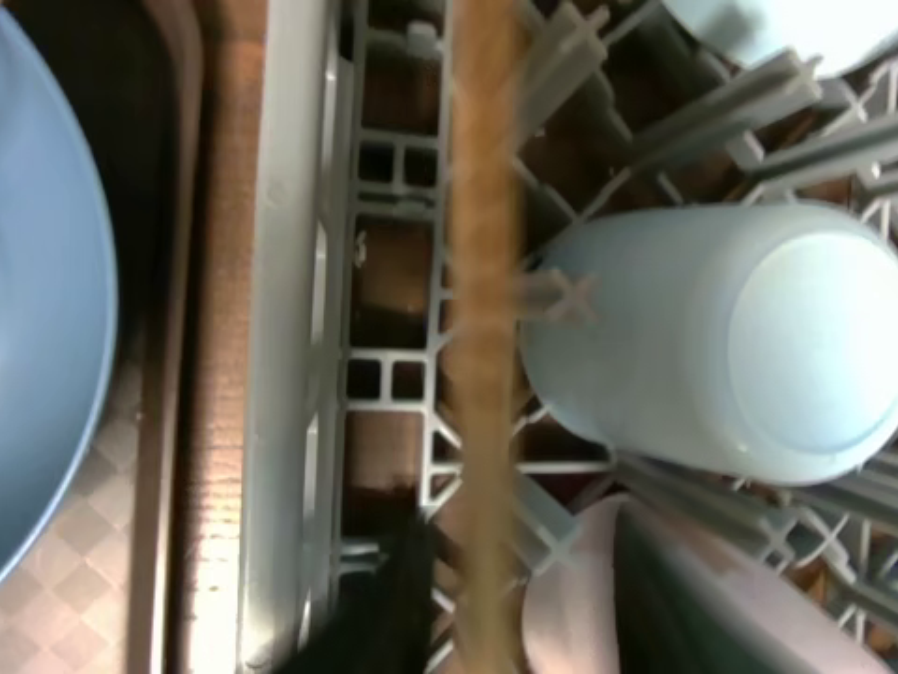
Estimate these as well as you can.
Would the large blue plate at pixel column 15, row 289 remain out ahead of the end effector after it moves 12 cm forward? Answer: no
The large blue plate at pixel column 15, row 289, left or right of the fingertips, and how much, in cm? Answer: 14.0 cm to the left, more or less.
What's the image-vertical offset of the large blue plate at pixel column 15, row 289 from the gripper's line in the wrist camera, in cm? Answer: Offset is 1.2 cm up.
